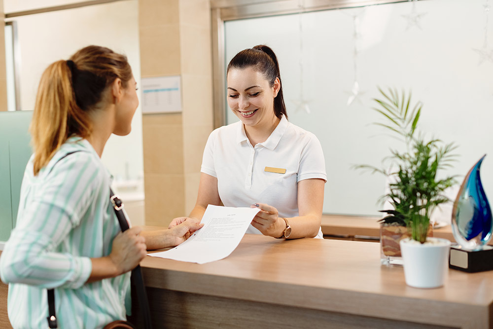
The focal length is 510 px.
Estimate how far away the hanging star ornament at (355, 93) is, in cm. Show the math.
Edge pixels: (358, 82), (347, 105)
Physical size ≈ 18.5 cm
Size in pixels = √((358 − 347)² + (105 − 82)²) = 25 px
Depth = focal length × physical size ÷ size in pixels = 510 × 18.5 ÷ 25 = 377.4 cm
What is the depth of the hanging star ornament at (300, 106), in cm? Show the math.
Edge pixels: (292, 102), (310, 102)
Physical size ≈ 13.7 cm
Size in pixels = 310 − 292 = 18 px
Depth = focal length × physical size ÷ size in pixels = 510 × 13.7 ÷ 18 = 388.2 cm
